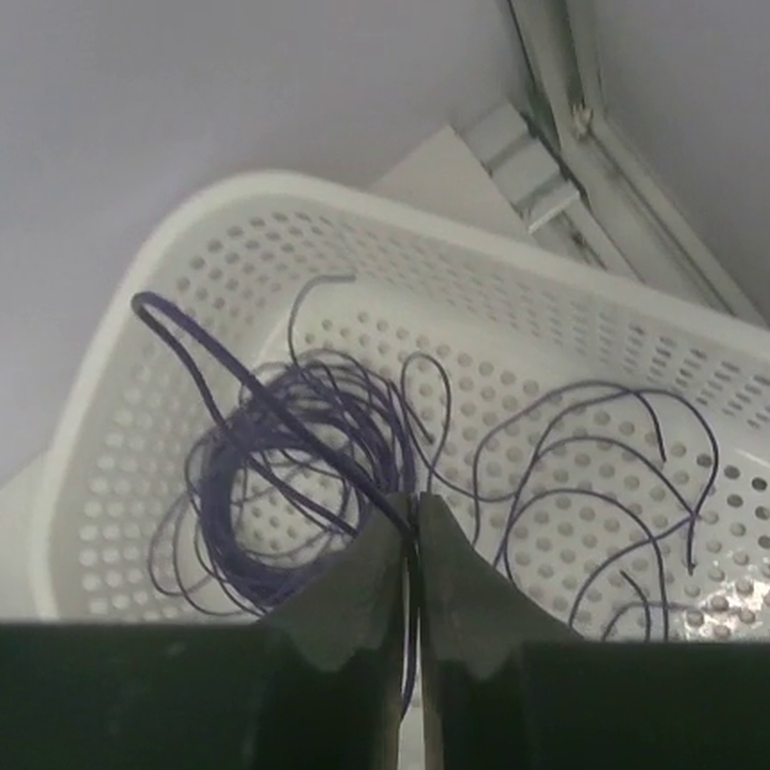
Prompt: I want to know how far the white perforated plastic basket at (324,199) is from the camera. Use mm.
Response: 302mm

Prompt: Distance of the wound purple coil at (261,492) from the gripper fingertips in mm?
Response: 246mm

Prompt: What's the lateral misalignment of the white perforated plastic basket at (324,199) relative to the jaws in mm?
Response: 40mm left

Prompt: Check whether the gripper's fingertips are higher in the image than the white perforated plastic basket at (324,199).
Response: no

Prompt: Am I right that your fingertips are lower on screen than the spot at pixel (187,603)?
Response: no

